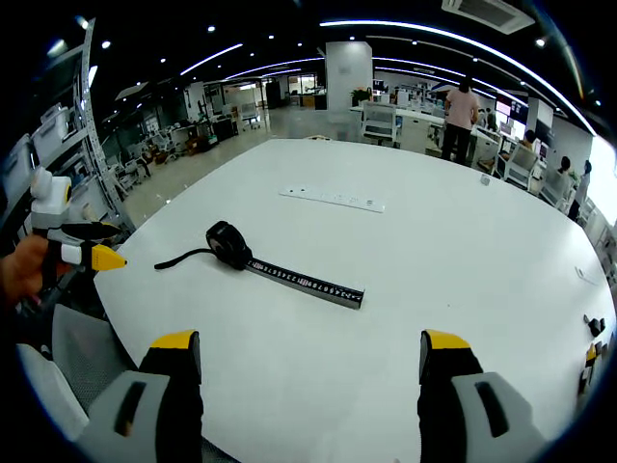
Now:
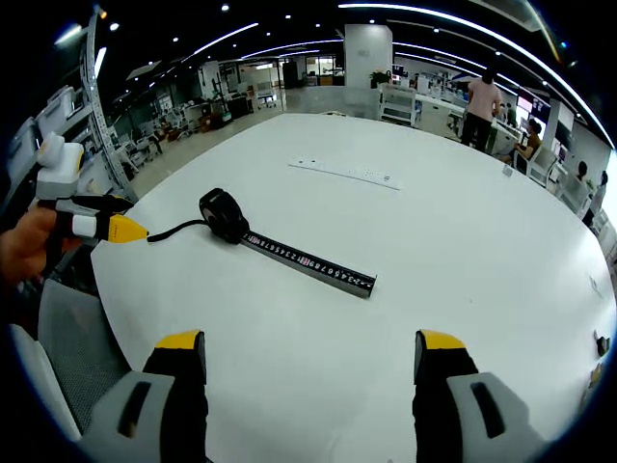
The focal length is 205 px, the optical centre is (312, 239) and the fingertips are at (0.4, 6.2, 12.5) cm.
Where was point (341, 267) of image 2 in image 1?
[335, 285]
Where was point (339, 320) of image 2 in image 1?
[336, 329]
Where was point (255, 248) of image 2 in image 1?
[259, 273]
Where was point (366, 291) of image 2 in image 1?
[356, 303]
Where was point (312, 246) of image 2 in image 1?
[307, 267]
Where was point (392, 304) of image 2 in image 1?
[382, 313]
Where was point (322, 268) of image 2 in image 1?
[319, 287]
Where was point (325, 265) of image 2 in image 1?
[321, 284]
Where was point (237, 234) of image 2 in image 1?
[242, 261]
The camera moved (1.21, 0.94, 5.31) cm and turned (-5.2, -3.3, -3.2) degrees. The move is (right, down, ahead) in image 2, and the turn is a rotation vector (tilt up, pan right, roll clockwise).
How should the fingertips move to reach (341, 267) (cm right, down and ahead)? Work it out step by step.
In image 1: (335, 285)
Lens distortion: small
Corrected for the turn = (335, 285) rotated by (5.2, 3.3, 3.2) degrees = (344, 268)
Parallax in x = 344 - 341 = 3 px, too small to triangulate
Depth ≈ 27.2 cm
Right of the camera ≈ 3.9 cm
Down from the camera ≈ 3.9 cm
Offset = (right, down, depth) - fingertips = (3.9, 3.9, 27.2) - (0.4, 6.2, 12.5) = (3.5, -2.3, 14.7) cm
Between the fingers? no
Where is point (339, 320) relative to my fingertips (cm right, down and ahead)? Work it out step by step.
In image 1: (336, 329)
Lens distortion: too large to triangulate
Depth ≈ 23.8 cm
Right of the camera ≈ 3.4 cm
Down from the camera ≈ 10.1 cm
Offset = (right, down, depth) - fingertips = (3.4, 10.1, 23.8) - (0.4, 6.2, 12.5) = (3.0, 3.9, 11.3) cm
Between the fingers? no
